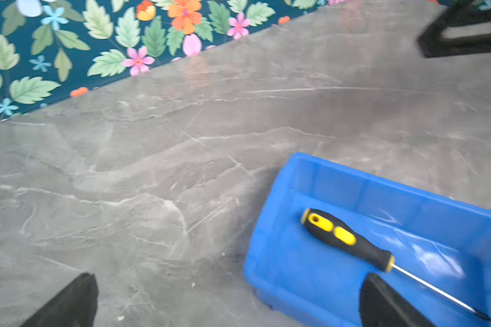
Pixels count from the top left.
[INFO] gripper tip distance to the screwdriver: 190 mm
